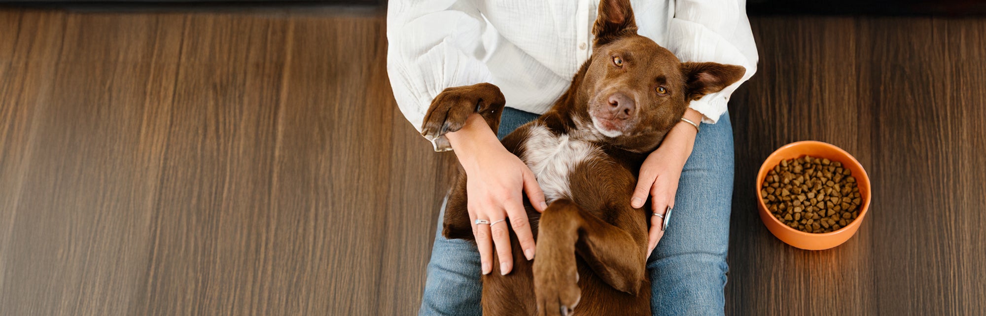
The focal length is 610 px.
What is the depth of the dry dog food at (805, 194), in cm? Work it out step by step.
Endpoints: (761, 196), (861, 196)
Real size: about 34.6 cm
Size in the image = 861 - 761 = 100 px
Distance from the camera = focal length * real size / size in the image = 610 * 34.6 / 100 = 211.1 cm
